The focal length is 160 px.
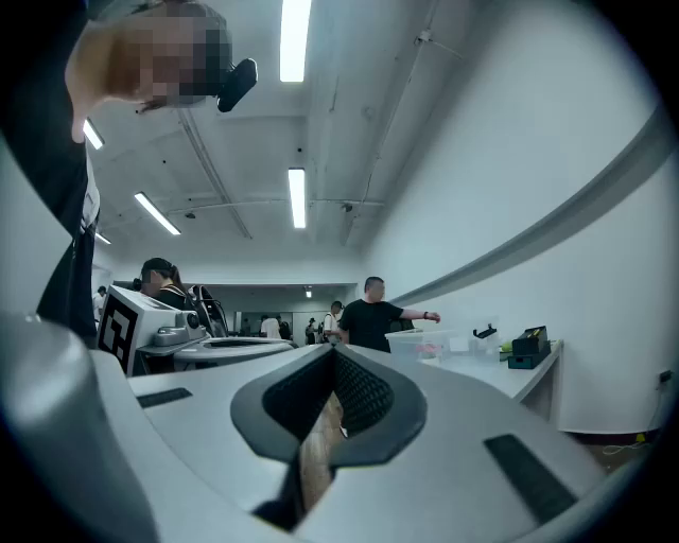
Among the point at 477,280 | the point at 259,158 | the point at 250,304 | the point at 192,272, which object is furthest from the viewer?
the point at 250,304

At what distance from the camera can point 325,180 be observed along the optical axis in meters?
2.442

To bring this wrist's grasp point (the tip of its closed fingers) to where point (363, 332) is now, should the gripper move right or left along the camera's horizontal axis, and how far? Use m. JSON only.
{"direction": "right", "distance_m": 0.274}

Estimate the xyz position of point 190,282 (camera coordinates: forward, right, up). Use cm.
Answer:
(323.9, -367.7, -38.6)

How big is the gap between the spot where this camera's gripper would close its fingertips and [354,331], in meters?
1.521

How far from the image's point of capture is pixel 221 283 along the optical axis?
3.405m

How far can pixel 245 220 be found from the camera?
3276mm

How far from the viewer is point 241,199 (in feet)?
9.052

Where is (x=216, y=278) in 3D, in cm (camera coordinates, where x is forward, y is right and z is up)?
(342.0, -291.4, -27.0)

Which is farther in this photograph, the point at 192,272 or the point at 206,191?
the point at 192,272

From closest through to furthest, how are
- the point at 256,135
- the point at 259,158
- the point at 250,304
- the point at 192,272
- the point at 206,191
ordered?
the point at 256,135 → the point at 259,158 → the point at 206,191 → the point at 192,272 → the point at 250,304

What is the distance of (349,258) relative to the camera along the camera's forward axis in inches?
159.90

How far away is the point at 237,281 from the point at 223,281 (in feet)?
1.216

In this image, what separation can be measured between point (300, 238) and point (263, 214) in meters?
1.144

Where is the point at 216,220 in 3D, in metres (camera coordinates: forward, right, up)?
(3.170, -2.768, 1.109)

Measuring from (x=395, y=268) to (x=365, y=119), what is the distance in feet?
7.039

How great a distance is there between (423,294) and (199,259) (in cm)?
499.3

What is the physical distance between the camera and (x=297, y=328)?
480.9 centimetres

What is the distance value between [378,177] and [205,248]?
14.469ft

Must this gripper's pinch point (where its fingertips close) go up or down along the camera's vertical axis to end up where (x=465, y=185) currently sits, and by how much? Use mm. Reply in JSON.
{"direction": "up", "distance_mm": 773}

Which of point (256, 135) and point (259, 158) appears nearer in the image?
point (256, 135)

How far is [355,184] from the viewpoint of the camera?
2.547 metres

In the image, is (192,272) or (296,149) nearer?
(296,149)

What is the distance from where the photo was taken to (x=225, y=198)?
2553 millimetres

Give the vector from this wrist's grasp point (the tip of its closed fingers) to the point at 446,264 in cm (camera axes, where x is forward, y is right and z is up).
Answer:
(130.2, 110.4, 8.1)

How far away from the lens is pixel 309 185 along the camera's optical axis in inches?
94.10

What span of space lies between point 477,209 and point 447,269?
2.081 feet
